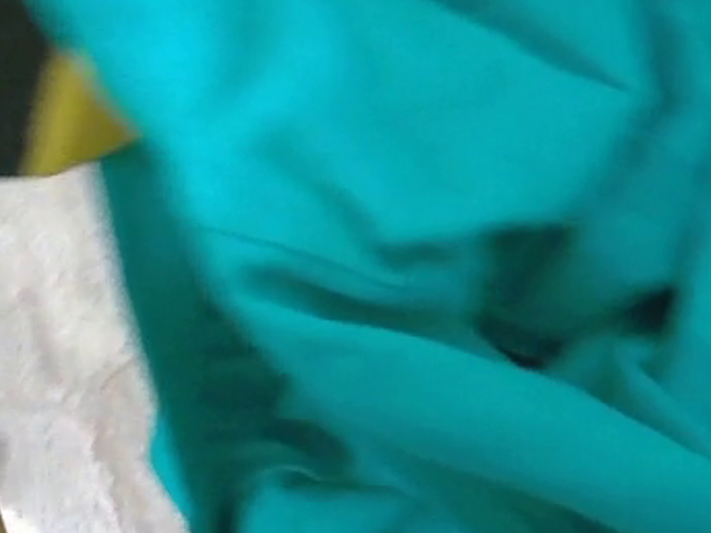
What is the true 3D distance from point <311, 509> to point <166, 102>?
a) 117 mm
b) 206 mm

a) 117 mm

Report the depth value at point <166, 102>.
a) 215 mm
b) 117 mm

b) 117 mm

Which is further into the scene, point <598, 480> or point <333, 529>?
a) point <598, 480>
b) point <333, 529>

b) point <333, 529>

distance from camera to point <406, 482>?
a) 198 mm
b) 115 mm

a) 198 mm

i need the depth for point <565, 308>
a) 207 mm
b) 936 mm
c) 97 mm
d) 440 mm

a) 207 mm

